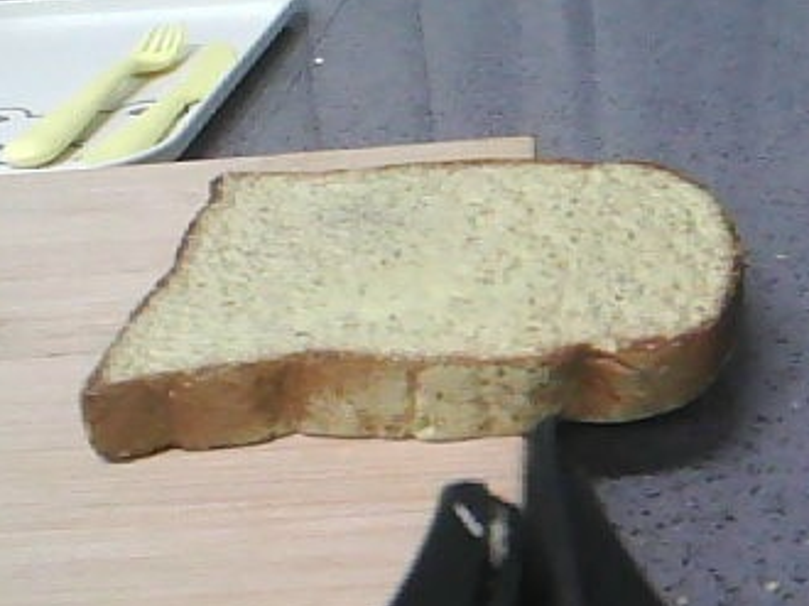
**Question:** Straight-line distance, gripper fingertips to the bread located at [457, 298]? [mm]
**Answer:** 157mm

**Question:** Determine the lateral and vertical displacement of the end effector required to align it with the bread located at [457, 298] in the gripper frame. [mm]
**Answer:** 13mm left / 37mm down

